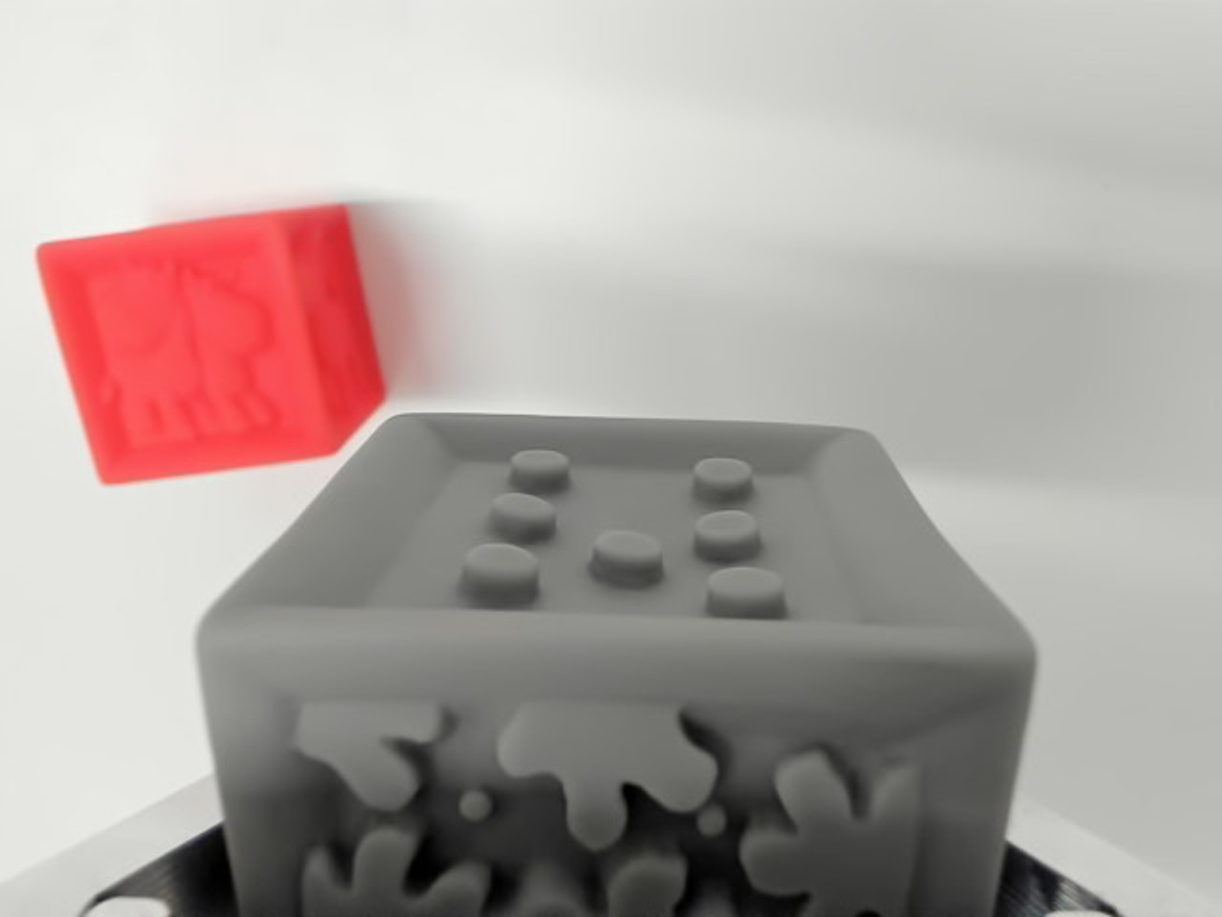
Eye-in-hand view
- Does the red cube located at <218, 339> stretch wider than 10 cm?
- No.
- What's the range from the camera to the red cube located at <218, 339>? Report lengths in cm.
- 21.5 cm.
